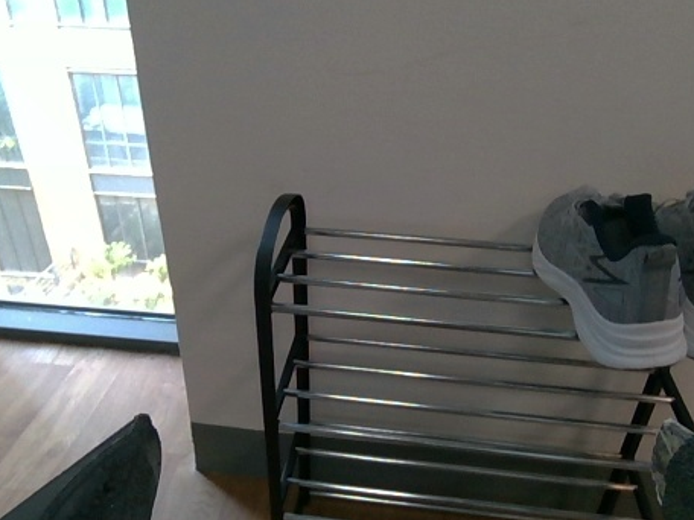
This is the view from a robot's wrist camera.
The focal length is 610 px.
Operator: Is point (527, 93) at less than 1500 mm from the camera?
[A] Yes
[B] No
Robot: [A]
Operator: Work out how far point (527, 93) is from the shoes @ (614, 279).
[A] 449 mm
[B] 230 mm
[C] 118 mm
[D] 60 mm
Robot: [B]
Operator: Compute the depth difference, point (312, 318) minus the shoes @ (614, 279).
[A] 216 mm
[B] 306 mm
[C] 152 mm
Robot: [B]
Operator: I want to know how far point (501, 70) is from the camera.
[A] 315 mm
[B] 618 mm
Robot: [B]
Operator: Give the range difference of point (5, 456) relative to point (635, 268).
[A] 528 mm
[B] 1476 mm
[C] 1048 mm
[D] 744 mm
Robot: [A]
Operator: depth from camera for point (429, 66)
[A] 625 mm
[B] 410 mm
[C] 953 mm
[D] 1451 mm
Robot: [A]
Operator: Straight-line distance, point (635, 268) to point (501, 70)?
[A] 494 mm
[B] 252 mm
Robot: [B]
Operator: depth from camera for point (154, 12)
[A] 638 mm
[B] 334 mm
Robot: [A]
